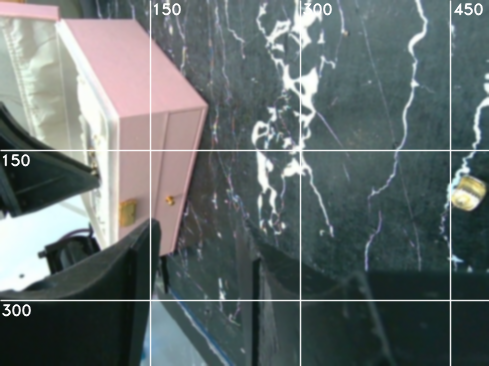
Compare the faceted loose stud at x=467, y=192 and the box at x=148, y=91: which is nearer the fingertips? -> faceted loose stud
